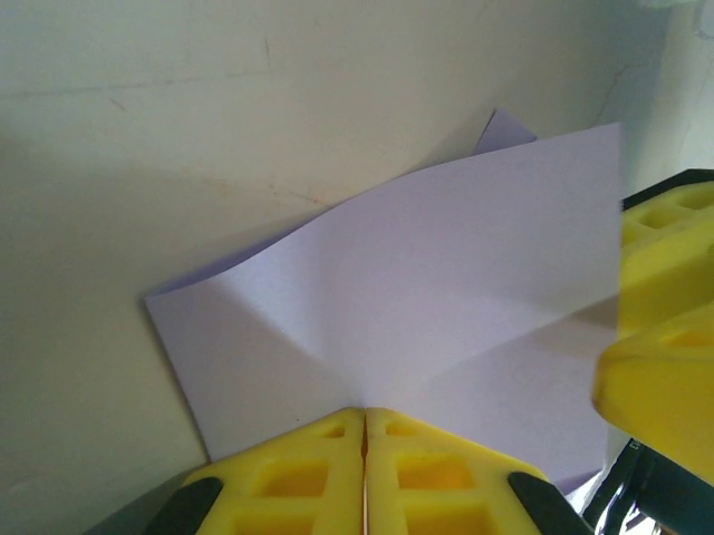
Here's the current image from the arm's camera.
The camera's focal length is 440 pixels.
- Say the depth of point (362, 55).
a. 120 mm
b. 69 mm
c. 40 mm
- b
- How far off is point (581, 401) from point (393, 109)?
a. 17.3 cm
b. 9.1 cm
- b
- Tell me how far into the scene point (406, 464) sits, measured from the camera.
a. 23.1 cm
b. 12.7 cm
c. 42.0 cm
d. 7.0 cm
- d
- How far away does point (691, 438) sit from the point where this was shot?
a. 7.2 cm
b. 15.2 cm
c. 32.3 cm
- a
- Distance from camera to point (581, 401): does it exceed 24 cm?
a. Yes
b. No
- b
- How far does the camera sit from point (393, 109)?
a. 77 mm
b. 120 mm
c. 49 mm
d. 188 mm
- a
